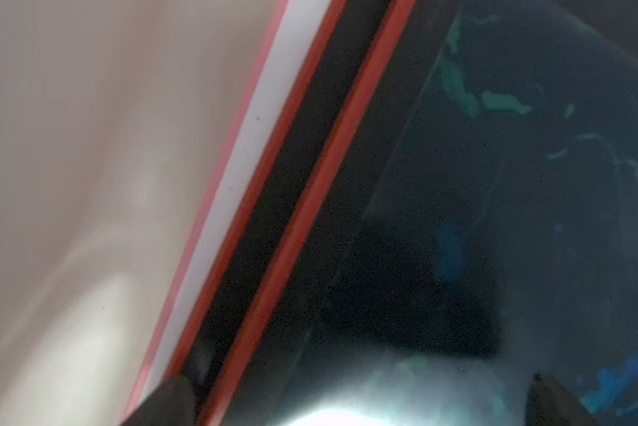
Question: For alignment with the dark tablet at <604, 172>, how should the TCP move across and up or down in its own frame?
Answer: right 6.0 centimetres, up 3.7 centimetres

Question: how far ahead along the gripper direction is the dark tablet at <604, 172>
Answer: 2.9 centimetres

